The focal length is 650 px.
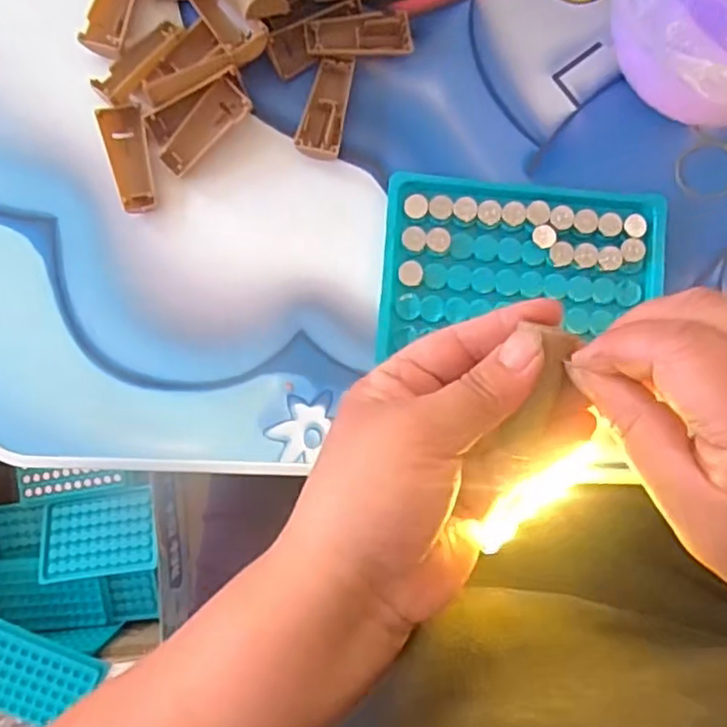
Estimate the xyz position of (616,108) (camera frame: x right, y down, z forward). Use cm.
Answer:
(12.4, -12.5, 31.5)

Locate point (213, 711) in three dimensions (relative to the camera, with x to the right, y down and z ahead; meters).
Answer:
(-0.048, 0.111, 0.207)

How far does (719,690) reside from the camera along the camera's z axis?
8.98 inches

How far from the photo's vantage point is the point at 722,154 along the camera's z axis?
0.32 metres

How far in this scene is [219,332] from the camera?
30.9cm

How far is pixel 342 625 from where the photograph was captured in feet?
0.70

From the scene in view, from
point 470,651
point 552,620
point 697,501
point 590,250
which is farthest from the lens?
point 590,250

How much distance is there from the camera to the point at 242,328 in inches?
12.20

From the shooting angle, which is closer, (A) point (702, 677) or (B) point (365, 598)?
(B) point (365, 598)

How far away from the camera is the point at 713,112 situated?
26.3cm

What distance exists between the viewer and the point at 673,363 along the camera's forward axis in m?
0.19

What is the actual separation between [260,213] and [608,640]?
0.789 feet

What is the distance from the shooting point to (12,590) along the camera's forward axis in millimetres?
731

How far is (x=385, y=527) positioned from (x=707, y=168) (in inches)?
9.54

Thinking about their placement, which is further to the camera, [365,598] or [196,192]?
[196,192]

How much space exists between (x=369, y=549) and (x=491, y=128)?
213 mm

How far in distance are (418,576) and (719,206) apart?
0.23 m

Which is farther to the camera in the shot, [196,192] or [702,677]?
[196,192]

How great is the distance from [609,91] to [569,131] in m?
0.03

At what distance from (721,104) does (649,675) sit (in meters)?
0.22

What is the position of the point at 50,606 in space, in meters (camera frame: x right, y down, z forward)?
(-0.351, 0.273, 0.731)

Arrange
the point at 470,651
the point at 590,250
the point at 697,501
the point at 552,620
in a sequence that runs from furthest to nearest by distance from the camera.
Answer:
the point at 590,250 → the point at 552,620 → the point at 470,651 → the point at 697,501

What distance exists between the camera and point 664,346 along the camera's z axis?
7.63 inches
